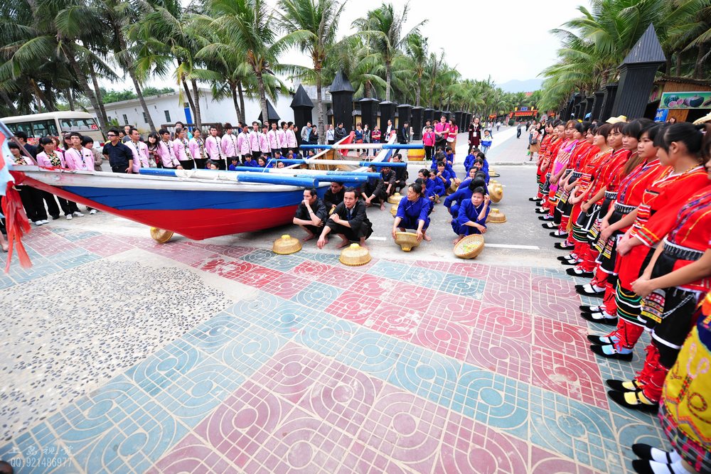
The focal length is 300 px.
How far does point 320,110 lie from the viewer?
1405cm

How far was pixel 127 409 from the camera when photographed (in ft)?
7.00

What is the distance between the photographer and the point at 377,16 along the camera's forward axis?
55.3ft

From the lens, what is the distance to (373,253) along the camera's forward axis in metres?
4.55

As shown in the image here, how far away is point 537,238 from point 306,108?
12.3 metres

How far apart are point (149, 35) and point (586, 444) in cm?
2100

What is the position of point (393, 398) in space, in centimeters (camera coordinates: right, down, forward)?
(27, 116, 216)

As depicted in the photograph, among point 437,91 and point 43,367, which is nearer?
point 43,367

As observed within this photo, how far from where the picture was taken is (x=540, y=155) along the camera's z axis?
7.70 m

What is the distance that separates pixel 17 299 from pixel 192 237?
197 centimetres

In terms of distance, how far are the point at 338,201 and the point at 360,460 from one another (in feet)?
13.4

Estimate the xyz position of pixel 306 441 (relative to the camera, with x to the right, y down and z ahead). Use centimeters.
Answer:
(-31, 129, 189)

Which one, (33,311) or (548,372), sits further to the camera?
(33,311)

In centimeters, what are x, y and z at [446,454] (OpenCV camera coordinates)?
(54, 131, 180)

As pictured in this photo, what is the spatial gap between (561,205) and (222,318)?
5.17 m

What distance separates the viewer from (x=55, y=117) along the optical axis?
15.7 m

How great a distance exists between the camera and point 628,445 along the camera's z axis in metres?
1.82

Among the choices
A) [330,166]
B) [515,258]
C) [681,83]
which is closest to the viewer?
[515,258]

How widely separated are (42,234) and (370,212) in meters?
6.44

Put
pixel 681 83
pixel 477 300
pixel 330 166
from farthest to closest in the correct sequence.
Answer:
pixel 681 83 > pixel 330 166 > pixel 477 300

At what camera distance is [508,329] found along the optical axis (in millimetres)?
2812

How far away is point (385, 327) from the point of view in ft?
9.46

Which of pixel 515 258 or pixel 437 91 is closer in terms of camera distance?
pixel 515 258
